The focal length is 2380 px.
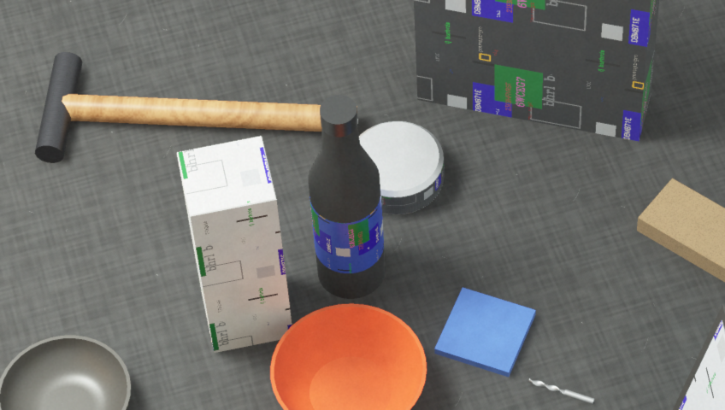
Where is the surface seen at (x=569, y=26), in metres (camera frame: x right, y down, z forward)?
(0.180, -0.155, 2.062)

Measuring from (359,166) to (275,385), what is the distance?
0.198 m

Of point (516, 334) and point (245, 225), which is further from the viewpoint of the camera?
point (516, 334)

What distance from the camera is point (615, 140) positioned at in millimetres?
2170

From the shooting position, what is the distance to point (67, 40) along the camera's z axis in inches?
89.25

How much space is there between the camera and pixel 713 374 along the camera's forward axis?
1811 mm

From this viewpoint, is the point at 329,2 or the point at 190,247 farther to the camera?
the point at 329,2

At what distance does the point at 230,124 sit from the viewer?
85.88 inches

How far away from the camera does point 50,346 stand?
6.680 feet

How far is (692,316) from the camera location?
205.5 cm

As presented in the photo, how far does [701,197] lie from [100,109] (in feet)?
1.815

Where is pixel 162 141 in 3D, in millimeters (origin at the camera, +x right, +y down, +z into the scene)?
(-184, -59, 2191)

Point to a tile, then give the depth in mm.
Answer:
(485, 331), 2046 mm

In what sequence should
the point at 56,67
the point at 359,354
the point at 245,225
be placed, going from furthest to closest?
the point at 56,67
the point at 359,354
the point at 245,225

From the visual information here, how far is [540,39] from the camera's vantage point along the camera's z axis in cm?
208.8

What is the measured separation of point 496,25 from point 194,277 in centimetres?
34.6

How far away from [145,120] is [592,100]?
40.9 cm

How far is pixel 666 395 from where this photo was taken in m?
2.010

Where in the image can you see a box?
(237,243)
